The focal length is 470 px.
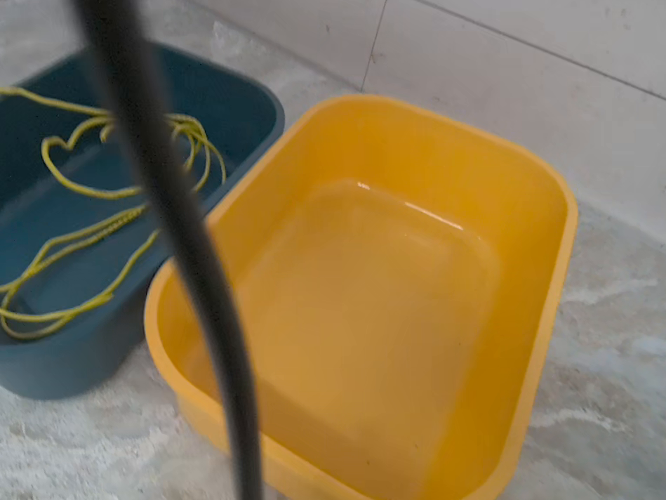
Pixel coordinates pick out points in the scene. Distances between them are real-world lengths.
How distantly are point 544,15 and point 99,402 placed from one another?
0.400 meters

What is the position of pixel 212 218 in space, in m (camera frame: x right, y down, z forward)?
(-0.064, -0.014, 0.240)

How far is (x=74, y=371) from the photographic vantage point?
0.651 ft

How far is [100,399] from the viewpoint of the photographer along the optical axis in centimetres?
22.8

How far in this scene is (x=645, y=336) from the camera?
342 millimetres

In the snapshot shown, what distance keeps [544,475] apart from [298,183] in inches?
8.28

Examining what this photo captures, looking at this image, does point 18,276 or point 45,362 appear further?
point 18,276

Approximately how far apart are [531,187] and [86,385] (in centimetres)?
28.0

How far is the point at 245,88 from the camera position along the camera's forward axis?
33.1 centimetres

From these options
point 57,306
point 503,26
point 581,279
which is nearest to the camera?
point 57,306

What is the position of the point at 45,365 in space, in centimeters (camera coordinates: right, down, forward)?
(-12.3, 4.6, 17.9)

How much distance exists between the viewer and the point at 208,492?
0.696 feet

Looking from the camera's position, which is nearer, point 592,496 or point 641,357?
point 592,496

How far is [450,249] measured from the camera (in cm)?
35.1

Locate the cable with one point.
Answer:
(240, 420)

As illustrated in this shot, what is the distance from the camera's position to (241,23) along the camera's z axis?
1.843ft

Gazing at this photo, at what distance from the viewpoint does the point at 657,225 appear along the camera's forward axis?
432 mm

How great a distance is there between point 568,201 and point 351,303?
12.8 cm
